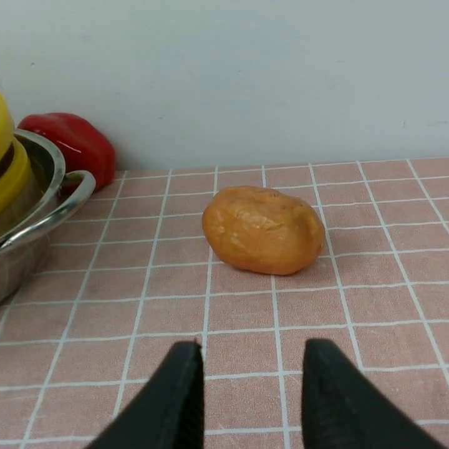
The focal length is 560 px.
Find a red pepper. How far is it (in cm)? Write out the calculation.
Pixel: (80, 141)
Endpoints: (41, 114), (113, 177)
Size in pixels = √((113 - 41)² + (177 - 114)²) = 96 px
Real size ≈ 8.7 cm
Depth = focal length × real size / size in pixels = 560 × 8.7 / 96 = 50.8 cm
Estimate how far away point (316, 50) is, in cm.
51.2
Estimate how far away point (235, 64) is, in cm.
52.3
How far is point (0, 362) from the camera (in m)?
0.366
